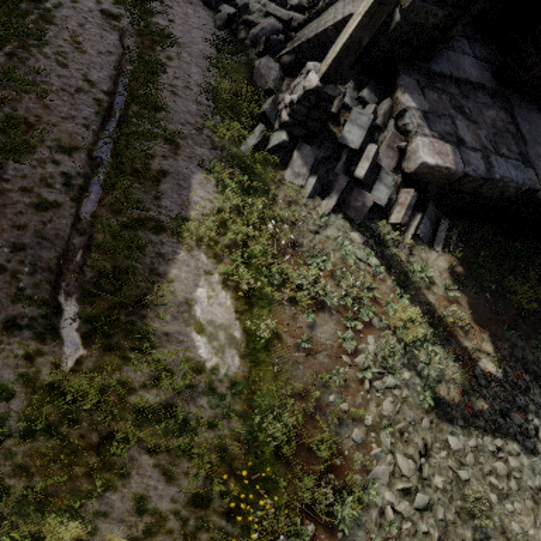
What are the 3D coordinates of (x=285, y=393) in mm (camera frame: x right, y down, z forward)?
(149, 1501, 5503)

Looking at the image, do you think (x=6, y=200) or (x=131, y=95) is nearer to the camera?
(x=6, y=200)

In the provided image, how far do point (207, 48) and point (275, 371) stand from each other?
19.2 ft

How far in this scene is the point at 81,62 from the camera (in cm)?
662

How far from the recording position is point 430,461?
6011 mm

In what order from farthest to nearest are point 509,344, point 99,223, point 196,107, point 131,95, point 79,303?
1. point 509,344
2. point 196,107
3. point 131,95
4. point 99,223
5. point 79,303

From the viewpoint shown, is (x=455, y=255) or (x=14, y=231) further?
(x=455, y=255)

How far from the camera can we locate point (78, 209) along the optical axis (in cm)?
539

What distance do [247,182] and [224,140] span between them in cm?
86

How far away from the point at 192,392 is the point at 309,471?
163 cm

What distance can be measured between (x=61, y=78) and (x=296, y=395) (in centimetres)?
552

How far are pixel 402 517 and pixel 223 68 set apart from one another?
7315 mm

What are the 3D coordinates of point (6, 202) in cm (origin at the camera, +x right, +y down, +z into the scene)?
(-313, -81, 497)

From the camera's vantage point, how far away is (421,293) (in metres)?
7.55

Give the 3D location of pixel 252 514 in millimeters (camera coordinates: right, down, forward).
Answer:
(-202, 2528, 4597)

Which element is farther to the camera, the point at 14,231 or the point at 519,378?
the point at 519,378

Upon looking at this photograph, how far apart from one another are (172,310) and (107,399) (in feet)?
4.28

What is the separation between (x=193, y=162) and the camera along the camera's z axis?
6600 mm

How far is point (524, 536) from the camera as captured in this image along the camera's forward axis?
6.09 m

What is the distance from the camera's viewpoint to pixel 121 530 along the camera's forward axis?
12.9ft

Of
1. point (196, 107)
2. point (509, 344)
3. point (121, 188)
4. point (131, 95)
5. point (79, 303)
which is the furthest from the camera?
point (509, 344)

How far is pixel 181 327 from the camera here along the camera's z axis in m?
5.20

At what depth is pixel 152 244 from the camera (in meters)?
5.61
